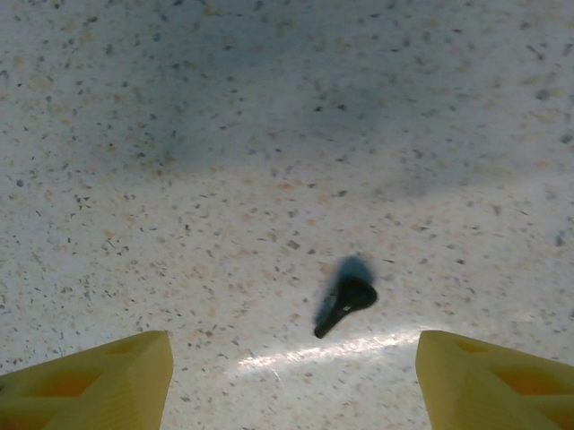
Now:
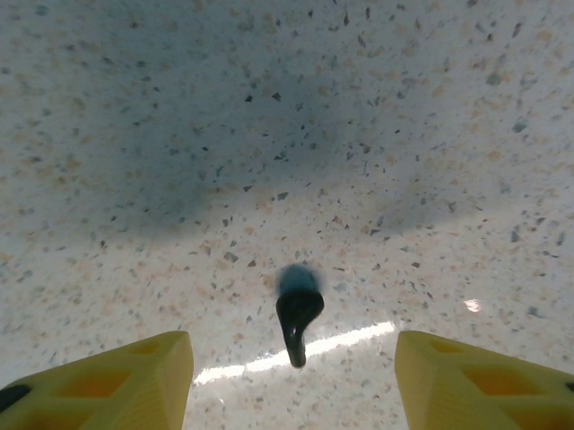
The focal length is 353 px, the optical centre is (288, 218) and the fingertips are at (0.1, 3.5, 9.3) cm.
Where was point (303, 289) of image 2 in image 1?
[356, 277]
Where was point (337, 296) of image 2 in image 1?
[386, 285]
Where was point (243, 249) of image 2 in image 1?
[304, 238]
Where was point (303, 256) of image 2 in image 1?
[357, 247]
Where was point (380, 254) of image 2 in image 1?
[427, 250]
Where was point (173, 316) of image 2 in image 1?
[240, 293]
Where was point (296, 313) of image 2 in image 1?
[350, 298]
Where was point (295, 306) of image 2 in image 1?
[353, 293]
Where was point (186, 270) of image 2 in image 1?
[254, 253]
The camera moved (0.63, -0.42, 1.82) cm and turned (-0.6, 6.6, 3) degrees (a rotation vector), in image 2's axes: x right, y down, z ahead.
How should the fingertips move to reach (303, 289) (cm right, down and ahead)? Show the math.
Match in image 1: (356, 277)
Lens distortion: small
Corrected for the turn = (356, 277) rotated by (0.6, -6.6, -3) degrees = (317, 270)
Parallax in y = 270 − 289 = -19 px
Pixels from centre = 270 − 218 = 52 px
Depth = (focal length × move down − pixels from centre × move ahead) / parallax = (353 × (-0.42) − 52 × 1.82) / (-19) = (-148.26 − 94.64) / (-19) = -242.9 / (-19) = 12.8 cm
Right of the camera = (x − centre x) × depth / focal length = (303 − 288) × 12.8 / 353 = 0.5 cm
Down from the camera = (y − centre y) × depth / focal length = (289 − 218) × 12.8 / 353 = 2.6 cm
From the fingertips = (right, down, depth) − fingertips = (0.5, 2.6, 12.8) − (0.1, 3.5, 9.3) = (0.4, -0.9, 3.5) cm
Is that point where the fingertips would close? no
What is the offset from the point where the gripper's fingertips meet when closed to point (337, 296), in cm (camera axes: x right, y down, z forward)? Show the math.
Match in image 1: (386, 285)
Lens distortion: small
Corrected for the turn = (386, 285) rotated by (0.6, -6.6, -3) degrees = (346, 276)
Parallax in y = 276 − 296 = -20 px
Pixels from centre = 276 − 218 = 58 px
Depth = (focal length × move down − pixels from centre × move ahead) / parallax = (353 × (-0.42) − 58 × 1.82) / (-20) = (-148.26 − 105.56) / (-20) = -253.82 / (-20) = 12.7 cm
Right of the camera = (x − centre x) × depth / focal length = (337 − 288) × 12.7 / 353 = 1.8 cm
Down from the camera = (y − centre y) × depth / focal length = (296 − 218) × 12.7 / 353 = 2.8 cm
From the fingertips = (right, down, depth) − fingertips = (1.8, 2.8, 12.7) − (0.1, 3.5, 9.3) = (1.7, -0.7, 3.4) cm
Is that point where the fingertips would close? no
